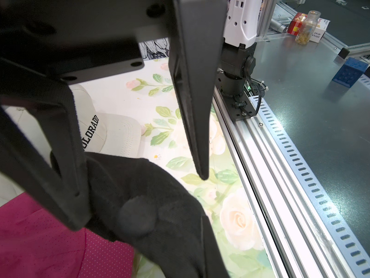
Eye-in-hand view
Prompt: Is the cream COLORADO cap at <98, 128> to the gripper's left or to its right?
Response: left

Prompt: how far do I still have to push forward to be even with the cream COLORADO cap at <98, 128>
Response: 0.24 m

